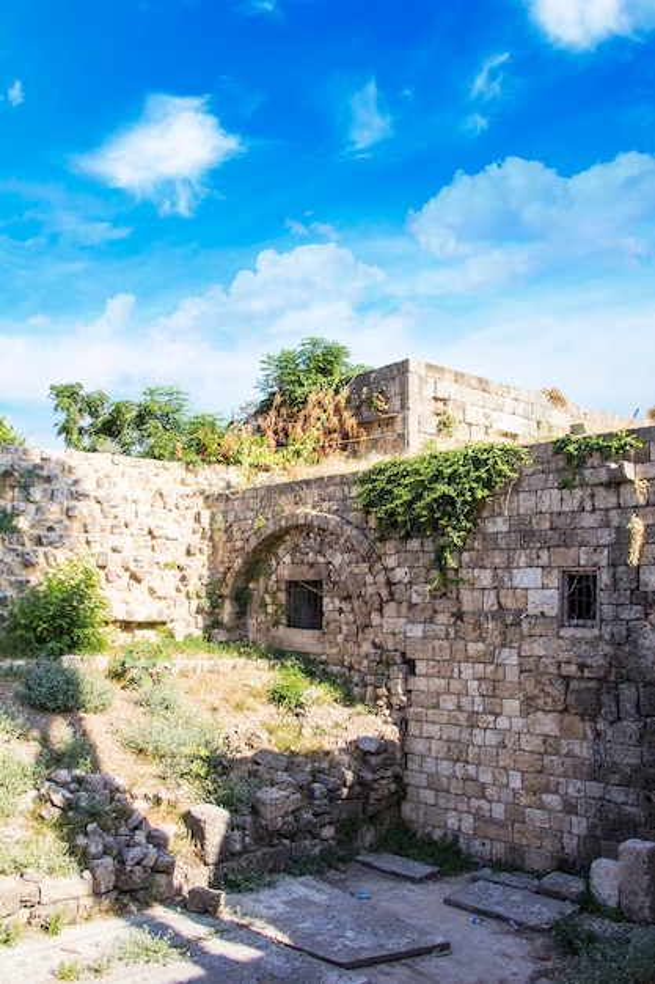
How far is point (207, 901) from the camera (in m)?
8.578
